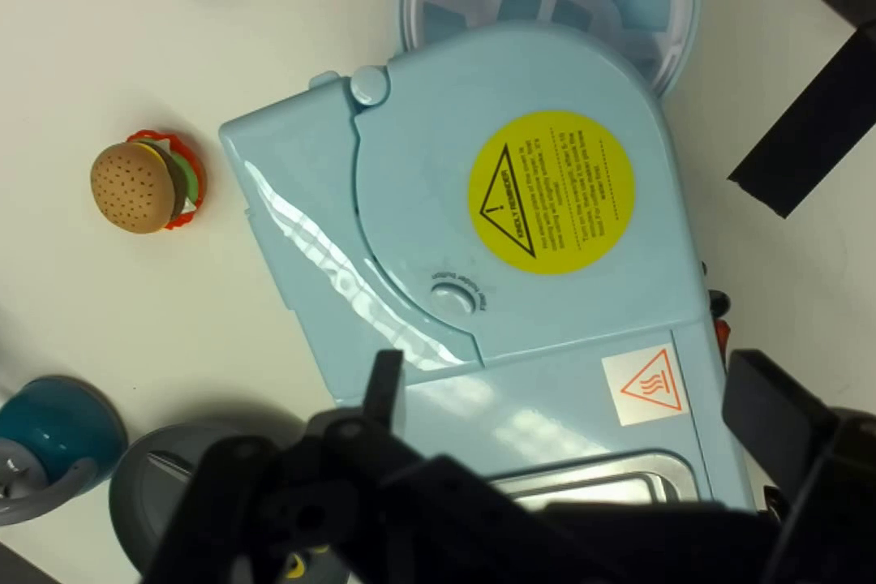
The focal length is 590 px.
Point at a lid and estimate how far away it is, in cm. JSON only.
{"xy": [445, 202], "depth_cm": 24.5}
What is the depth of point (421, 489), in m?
0.091
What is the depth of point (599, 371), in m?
0.264
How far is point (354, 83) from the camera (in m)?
0.234
